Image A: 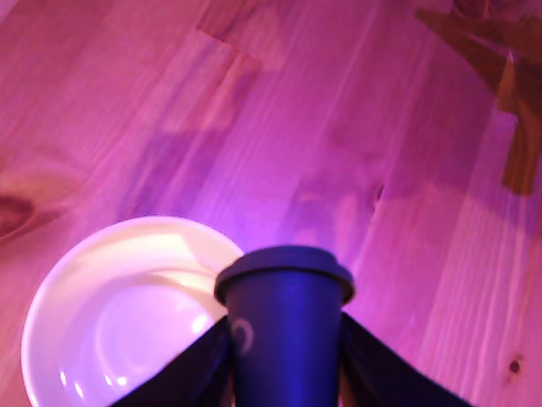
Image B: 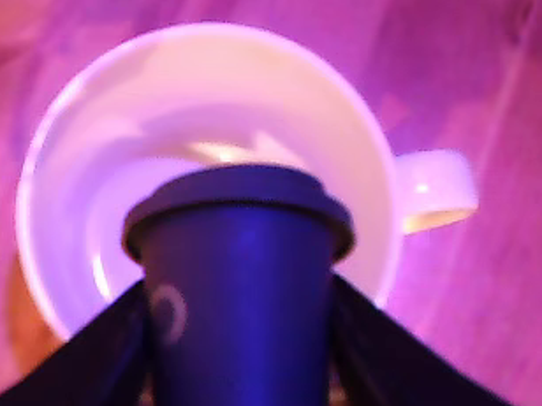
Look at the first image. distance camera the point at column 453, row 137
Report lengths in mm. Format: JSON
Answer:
{"estimate_mm": 300}
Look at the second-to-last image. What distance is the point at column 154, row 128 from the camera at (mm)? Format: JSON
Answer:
{"estimate_mm": 264}
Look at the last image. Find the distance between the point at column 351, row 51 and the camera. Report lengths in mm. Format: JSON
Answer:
{"estimate_mm": 270}
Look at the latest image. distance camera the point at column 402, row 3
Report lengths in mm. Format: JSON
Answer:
{"estimate_mm": 276}
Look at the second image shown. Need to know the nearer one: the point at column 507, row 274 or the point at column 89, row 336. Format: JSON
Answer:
{"estimate": "point at column 89, row 336"}
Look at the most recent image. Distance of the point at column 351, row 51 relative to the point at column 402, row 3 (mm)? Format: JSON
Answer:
{"estimate_mm": 26}
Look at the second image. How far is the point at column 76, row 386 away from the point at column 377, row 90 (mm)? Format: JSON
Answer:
{"estimate_mm": 191}
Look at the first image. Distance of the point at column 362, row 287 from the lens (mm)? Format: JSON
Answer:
{"estimate_mm": 259}
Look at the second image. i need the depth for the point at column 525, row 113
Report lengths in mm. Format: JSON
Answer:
{"estimate_mm": 276}
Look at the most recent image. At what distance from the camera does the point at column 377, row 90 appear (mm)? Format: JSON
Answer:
{"estimate_mm": 268}
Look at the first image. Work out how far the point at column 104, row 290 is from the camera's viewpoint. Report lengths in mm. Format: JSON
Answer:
{"estimate_mm": 203}
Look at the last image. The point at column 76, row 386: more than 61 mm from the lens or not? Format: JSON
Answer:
{"estimate": true}
